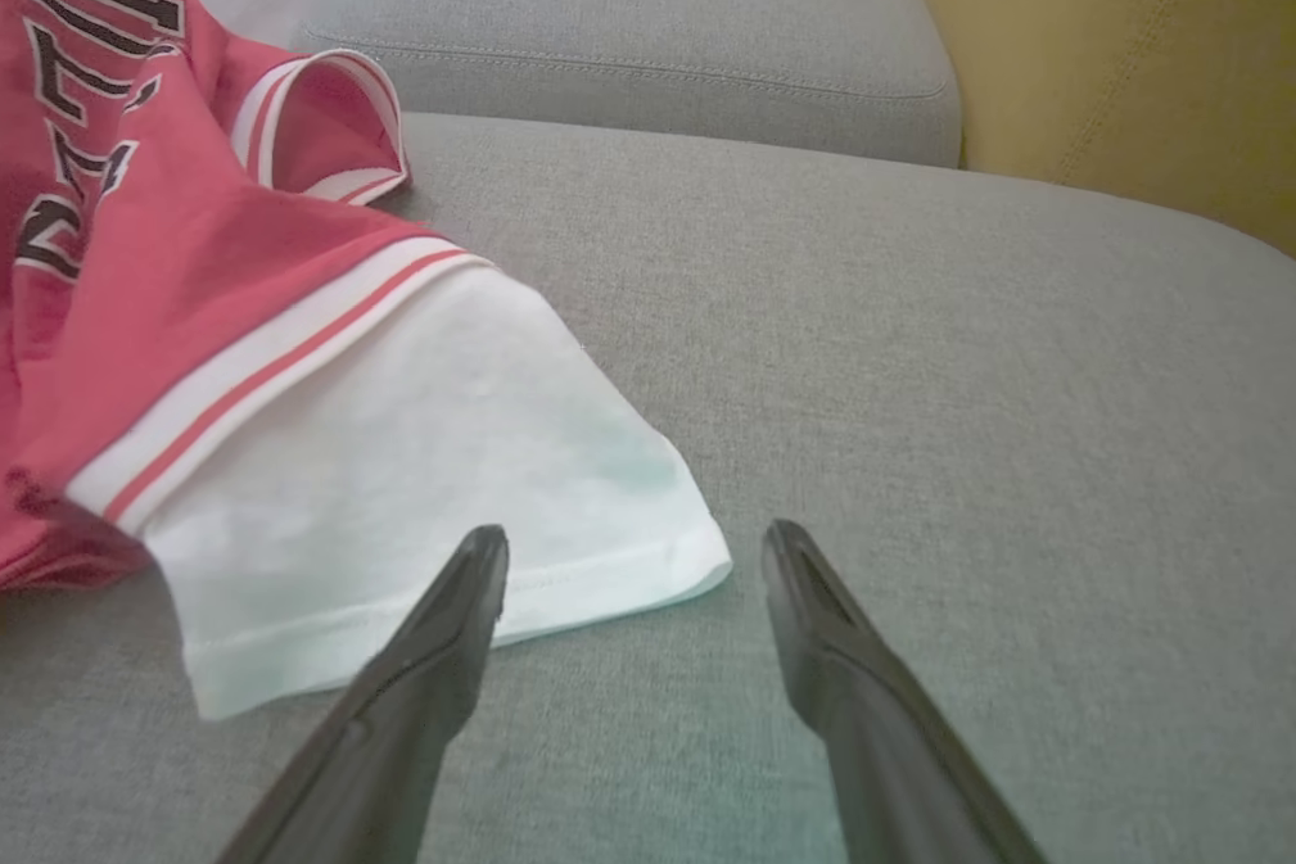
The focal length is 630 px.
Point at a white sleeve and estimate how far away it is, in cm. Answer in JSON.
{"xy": [460, 429], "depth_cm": 17.1}
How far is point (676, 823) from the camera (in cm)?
14.4
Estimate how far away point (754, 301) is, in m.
0.240
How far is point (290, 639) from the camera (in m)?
0.149
